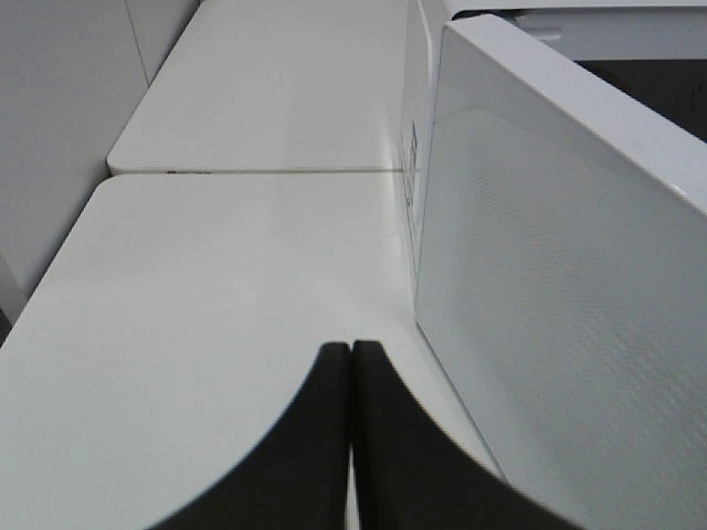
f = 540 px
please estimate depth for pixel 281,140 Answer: About 27.4 in
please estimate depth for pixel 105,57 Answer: About 26.3 in
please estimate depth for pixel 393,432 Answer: About 3.2 in
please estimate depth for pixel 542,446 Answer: About 11.7 in
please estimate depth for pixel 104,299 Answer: About 19.6 in
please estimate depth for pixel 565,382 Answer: About 10.2 in
